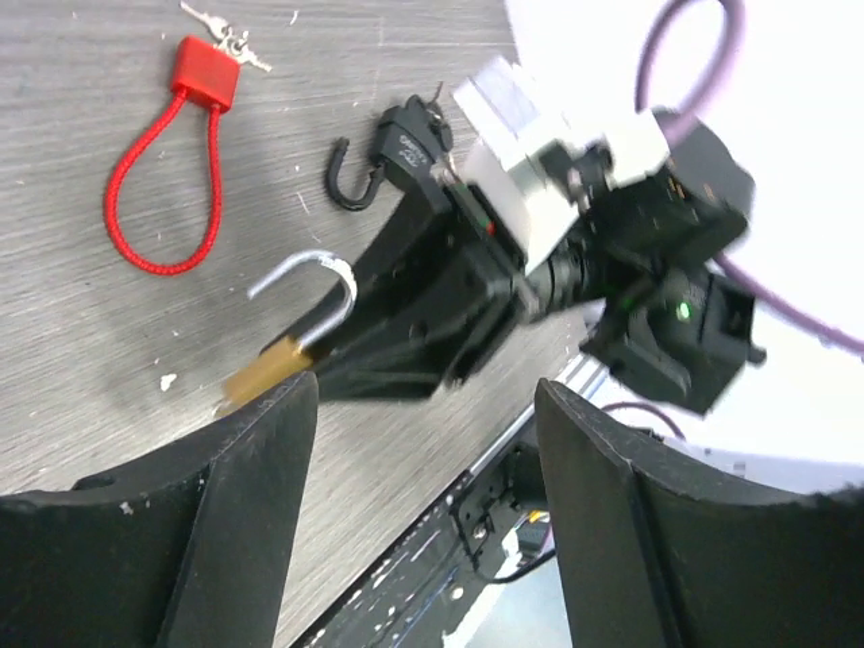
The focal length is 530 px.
The small black hook at (x=375, y=176), relative to the gripper: left side or right side? Tell me briefly. Answer: Confirmed: left.
Please report the left/right offset of the black lock at (x=412, y=138) from the gripper. Answer in mm. Tell me briefly. Answer: Approximately 15 millimetres to the left.
how far ahead of the gripper tips is the small black hook at (x=375, y=176) along its axis
Answer in mm. Tell me briefly. Answer: Close to 268 millimetres.
I need the approach-axis distance from the fingertips to the black lock at (x=412, y=138). Answer in mm. Tell me briefly. Answer: The black lock at (x=412, y=138): 309 millimetres.
